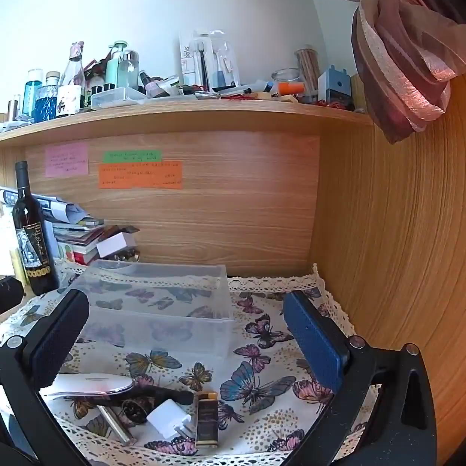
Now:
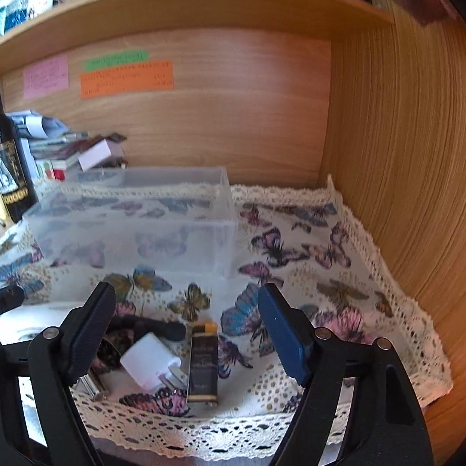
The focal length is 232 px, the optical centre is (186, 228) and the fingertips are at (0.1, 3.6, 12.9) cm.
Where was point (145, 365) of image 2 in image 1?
[165, 420]
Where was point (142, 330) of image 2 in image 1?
[162, 397]
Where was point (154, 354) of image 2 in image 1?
[172, 413]
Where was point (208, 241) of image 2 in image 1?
[209, 329]
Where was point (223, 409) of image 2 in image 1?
[222, 449]
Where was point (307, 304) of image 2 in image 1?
[287, 376]
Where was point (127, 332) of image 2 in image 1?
[148, 398]
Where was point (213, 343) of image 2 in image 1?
[214, 406]
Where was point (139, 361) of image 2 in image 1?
[160, 418]
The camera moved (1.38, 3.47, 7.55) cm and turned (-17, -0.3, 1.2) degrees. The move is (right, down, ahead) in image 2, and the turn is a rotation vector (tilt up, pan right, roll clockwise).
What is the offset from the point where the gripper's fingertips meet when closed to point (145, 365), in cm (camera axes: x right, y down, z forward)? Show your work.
In image 1: (165, 420)
Lens distortion: too large to triangulate
Depth by eye ≈ 14.3 cm
Right of the camera ≈ -2.9 cm
Down from the camera ≈ 9.8 cm
From the fingertips = (right, down, depth) − fingertips = (-2.9, 9.8, 14.3) − (0.1, 3.6, 12.9) = (-3.0, 6.2, 1.4) cm
Between the fingers? no
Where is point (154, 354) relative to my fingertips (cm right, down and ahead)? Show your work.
In image 1: (172, 413)
Lens distortion: too large to triangulate
Depth by eye ≈ 14.8 cm
Right of the camera ≈ -2.3 cm
Down from the camera ≈ 9.0 cm
From the fingertips = (right, down, depth) − fingertips = (-2.3, 9.0, 14.8) − (0.1, 3.6, 12.9) = (-2.4, 5.4, 1.9) cm
Between the fingers? no
